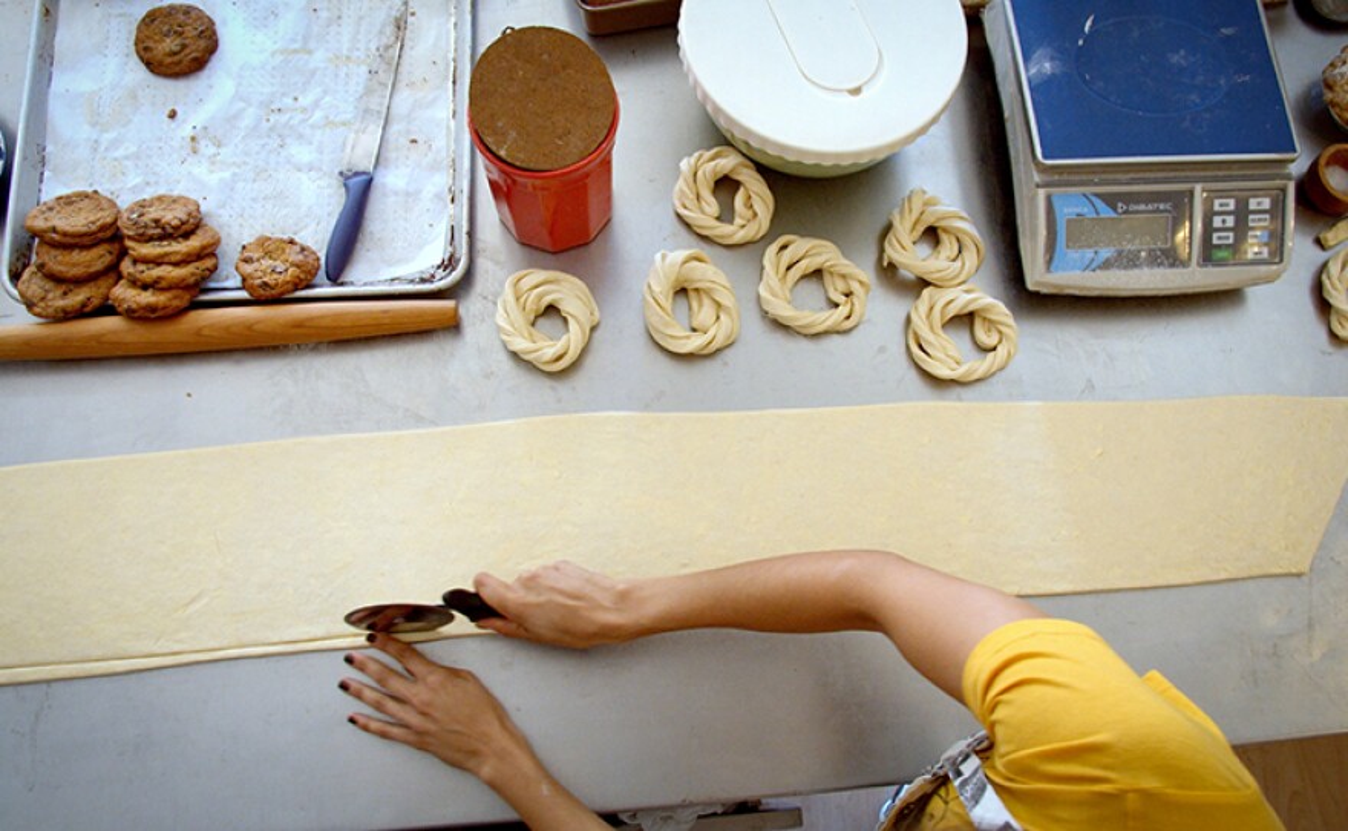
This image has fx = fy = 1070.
Of the twisted dough ring near 804,264 and the round cardboard lid near 541,98, the one nearer the lens is the round cardboard lid.
The real width of the red plastic bucket is roughly 11 centimetres.
The Euclidean distance from the twisted dough ring near 804,264 to the red plastic bucket near 553,195 measures 26 centimetres.
The breadth of the round cardboard lid near 541,98 is about 12 centimetres.
Taking depth into account, the round dough cutter near 420,614 and the round cardboard lid near 541,98 are 44 centimetres apart.
In reality, the twisted dough ring near 804,264 is 9 centimetres wide.
